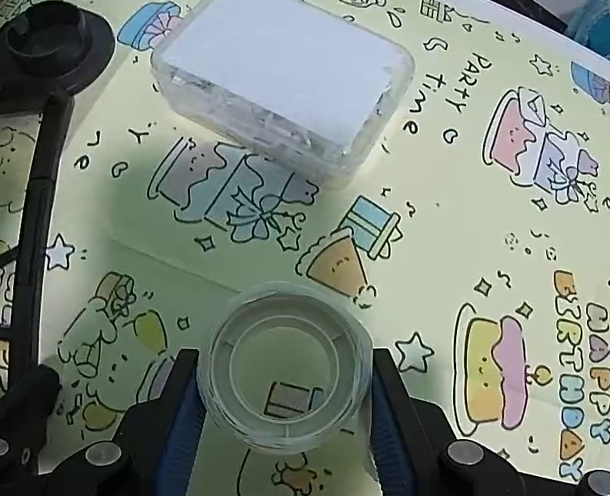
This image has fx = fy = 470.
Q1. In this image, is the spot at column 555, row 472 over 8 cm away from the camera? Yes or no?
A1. yes

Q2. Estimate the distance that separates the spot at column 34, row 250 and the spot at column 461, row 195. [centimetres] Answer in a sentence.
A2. The distance of the spot at column 34, row 250 from the spot at column 461, row 195 is about 16.2 cm.

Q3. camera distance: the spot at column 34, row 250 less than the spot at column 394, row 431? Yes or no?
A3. no

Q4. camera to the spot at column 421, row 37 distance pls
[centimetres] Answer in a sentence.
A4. Measured from the camera, the spot at column 421, row 37 is 19.8 cm away.

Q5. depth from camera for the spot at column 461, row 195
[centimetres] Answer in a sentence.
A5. Looking through the camera, the spot at column 461, row 195 is about 17.5 cm away.

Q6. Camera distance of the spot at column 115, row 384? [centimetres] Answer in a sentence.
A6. From where the picture was taken, the spot at column 115, row 384 is about 14.3 cm away.

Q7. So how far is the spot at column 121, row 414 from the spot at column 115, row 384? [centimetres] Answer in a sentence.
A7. The Euclidean distance from the spot at column 121, row 414 to the spot at column 115, row 384 measures 1.0 cm.

